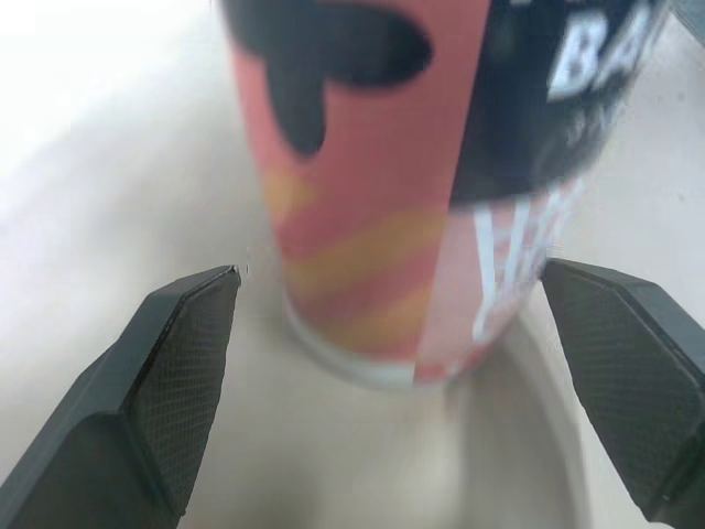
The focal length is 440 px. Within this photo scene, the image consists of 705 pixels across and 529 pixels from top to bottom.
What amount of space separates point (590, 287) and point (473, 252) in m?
0.026

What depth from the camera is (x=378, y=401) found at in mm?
105

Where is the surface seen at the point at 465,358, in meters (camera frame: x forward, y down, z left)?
(0.093, 0.020, -0.024)

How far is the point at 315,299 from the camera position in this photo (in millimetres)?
86

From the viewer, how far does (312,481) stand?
0.325ft

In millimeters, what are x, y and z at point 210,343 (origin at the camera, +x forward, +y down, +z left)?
(82, 15, 27)

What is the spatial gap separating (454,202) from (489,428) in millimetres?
65

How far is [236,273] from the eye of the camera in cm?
9.8

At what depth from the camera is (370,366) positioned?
9.3 cm

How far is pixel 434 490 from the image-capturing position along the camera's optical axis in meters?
0.099

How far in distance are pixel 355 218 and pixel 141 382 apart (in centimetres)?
3.8

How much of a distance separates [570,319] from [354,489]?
61 millimetres

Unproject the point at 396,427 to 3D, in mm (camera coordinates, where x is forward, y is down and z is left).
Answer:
(104, 40, -10)

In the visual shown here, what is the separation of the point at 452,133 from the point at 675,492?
0.059 meters

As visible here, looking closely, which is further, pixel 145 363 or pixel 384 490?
pixel 384 490

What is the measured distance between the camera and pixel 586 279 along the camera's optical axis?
0.080m

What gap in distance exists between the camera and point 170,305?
0.228 ft

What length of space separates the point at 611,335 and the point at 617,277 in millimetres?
11

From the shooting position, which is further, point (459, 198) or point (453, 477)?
point (453, 477)

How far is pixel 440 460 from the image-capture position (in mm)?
103

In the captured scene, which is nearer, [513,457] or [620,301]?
[620,301]
